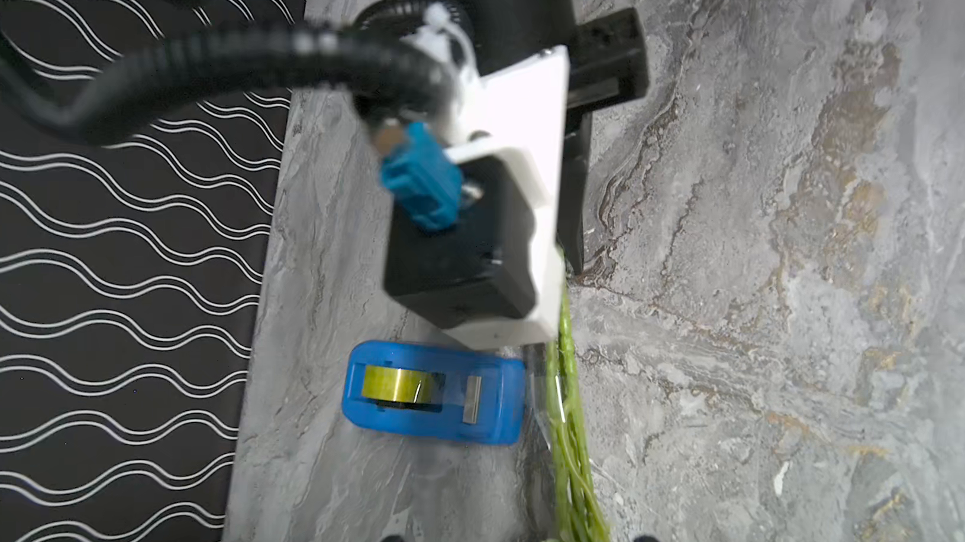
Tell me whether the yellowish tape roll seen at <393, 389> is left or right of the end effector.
left
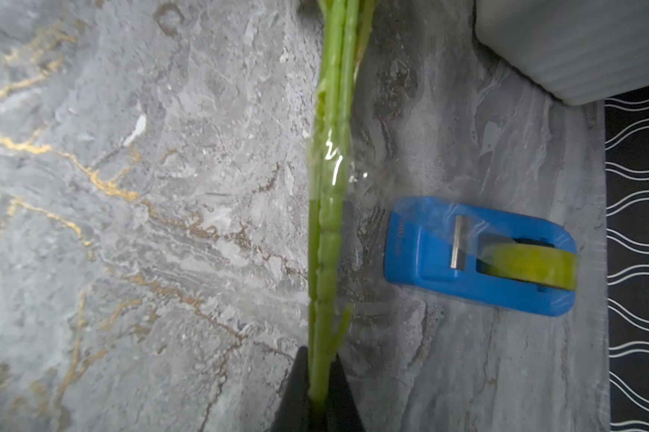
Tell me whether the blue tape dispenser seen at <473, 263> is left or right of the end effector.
right
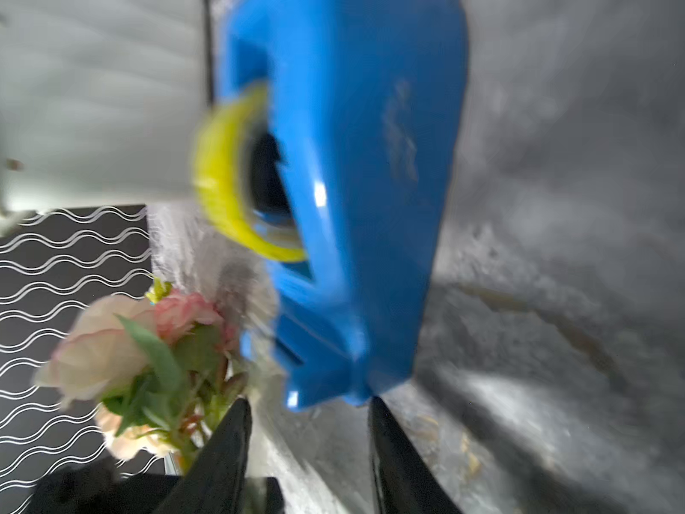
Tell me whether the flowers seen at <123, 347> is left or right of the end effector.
left
